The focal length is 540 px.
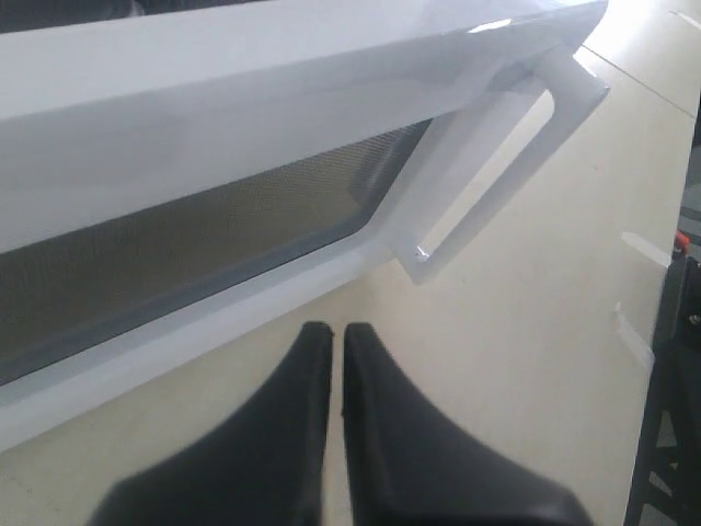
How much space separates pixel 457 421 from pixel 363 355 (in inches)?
13.00

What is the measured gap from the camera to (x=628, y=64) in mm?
771

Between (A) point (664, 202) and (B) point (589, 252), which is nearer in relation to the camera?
(B) point (589, 252)

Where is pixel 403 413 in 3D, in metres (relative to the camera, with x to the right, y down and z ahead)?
(0.008, 0.025, 0.076)

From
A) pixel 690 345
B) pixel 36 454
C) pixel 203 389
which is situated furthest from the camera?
pixel 690 345

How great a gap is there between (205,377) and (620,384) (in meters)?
0.344

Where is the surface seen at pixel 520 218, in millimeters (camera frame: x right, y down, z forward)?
(170, -20, 534)

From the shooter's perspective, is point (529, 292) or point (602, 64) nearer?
point (529, 292)

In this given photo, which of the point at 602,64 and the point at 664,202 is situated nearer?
the point at 664,202

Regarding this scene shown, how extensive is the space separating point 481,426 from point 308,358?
0.343 meters

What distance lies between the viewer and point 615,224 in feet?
1.879

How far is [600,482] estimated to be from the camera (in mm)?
408

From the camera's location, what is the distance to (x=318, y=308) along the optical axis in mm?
411

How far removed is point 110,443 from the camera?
12.75 inches

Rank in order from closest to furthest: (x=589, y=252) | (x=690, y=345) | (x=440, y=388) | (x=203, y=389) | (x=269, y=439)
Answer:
1. (x=269, y=439)
2. (x=203, y=389)
3. (x=440, y=388)
4. (x=690, y=345)
5. (x=589, y=252)

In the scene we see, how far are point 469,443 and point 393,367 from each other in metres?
0.027

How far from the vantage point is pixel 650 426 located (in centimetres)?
44.7

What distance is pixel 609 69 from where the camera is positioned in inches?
29.40

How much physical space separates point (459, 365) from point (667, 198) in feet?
1.224

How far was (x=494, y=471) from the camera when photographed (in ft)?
0.193

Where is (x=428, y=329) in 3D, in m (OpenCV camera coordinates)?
(0.065, 0.073, 0.433)

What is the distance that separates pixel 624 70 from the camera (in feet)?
2.490

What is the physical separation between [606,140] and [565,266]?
8.64 inches
